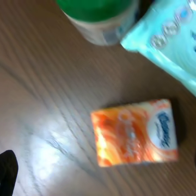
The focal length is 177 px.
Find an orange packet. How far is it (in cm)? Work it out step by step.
Position in the image: (135, 138)
Edges: (95, 140), (175, 128)
Apparent span = sqrt((175 - 95)**2 + (140 - 128)**2) = 81 px
True span ~ 7.1 cm
Distance from the camera = focal length * true span / apparent span = 177 * 7.1 / 81 = 15.5 cm
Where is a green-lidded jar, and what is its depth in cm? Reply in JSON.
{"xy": [98, 15], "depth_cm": 11.9}
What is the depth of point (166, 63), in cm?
15.4
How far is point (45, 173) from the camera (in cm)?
20.1
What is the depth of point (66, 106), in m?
0.20
